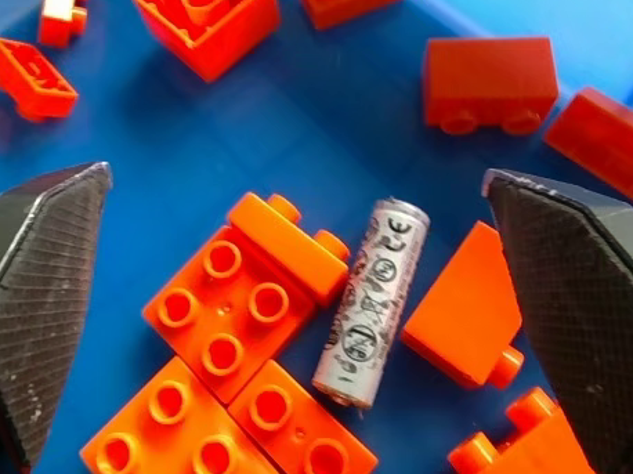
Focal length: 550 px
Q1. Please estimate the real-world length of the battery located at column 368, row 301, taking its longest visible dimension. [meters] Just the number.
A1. 0.048

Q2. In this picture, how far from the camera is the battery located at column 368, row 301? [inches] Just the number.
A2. 4.9

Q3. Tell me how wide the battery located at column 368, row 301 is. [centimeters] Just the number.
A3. 1.3

